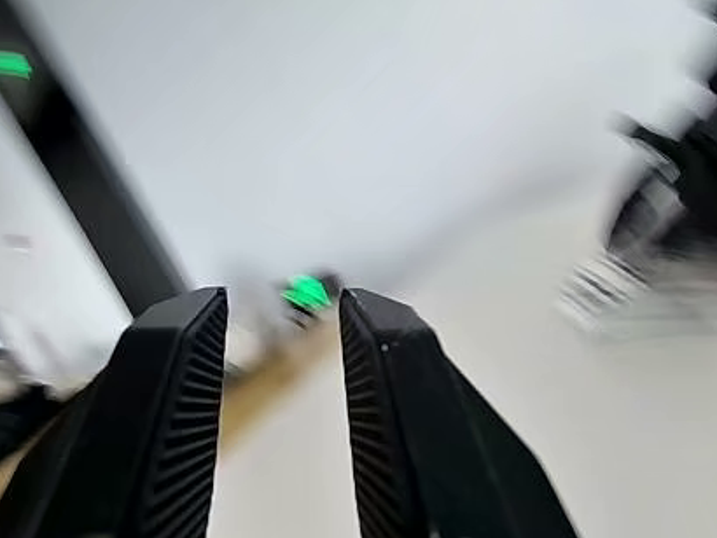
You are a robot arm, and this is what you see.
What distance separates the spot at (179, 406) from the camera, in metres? Approx. 0.061 m
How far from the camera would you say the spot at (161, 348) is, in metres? Approx. 0.066 m
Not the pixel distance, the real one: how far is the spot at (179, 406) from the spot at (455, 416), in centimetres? Approx. 3.3 cm
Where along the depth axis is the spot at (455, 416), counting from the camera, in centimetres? Approx. 6.2 cm
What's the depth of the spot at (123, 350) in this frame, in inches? Approx. 2.6 in
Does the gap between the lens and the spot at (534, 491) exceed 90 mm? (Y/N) N
